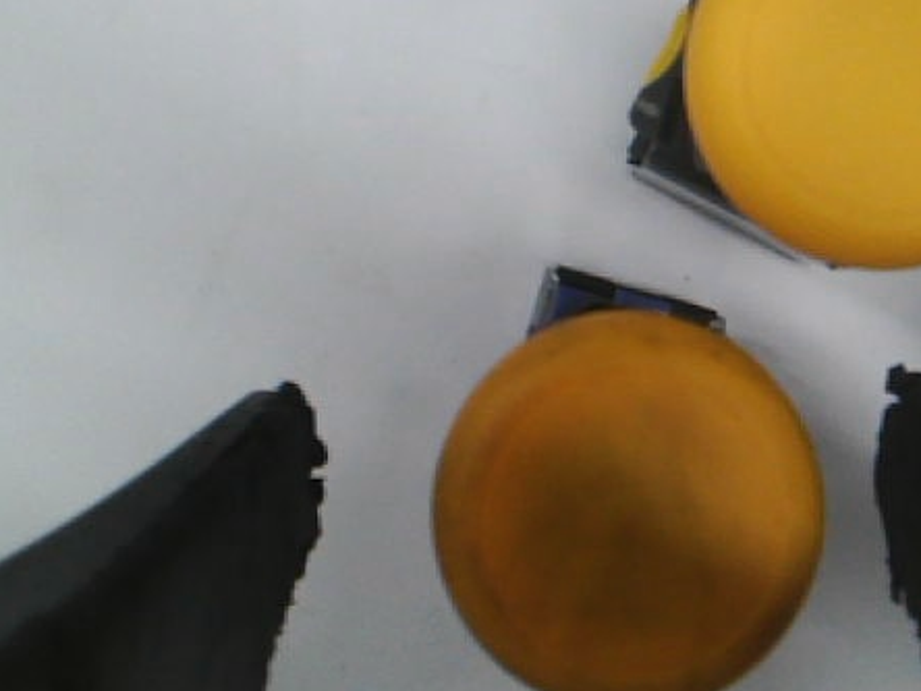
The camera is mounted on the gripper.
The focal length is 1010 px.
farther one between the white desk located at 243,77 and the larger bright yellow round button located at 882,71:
the white desk
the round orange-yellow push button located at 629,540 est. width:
3.8 centimeters
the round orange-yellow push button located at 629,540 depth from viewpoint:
9.7 centimeters
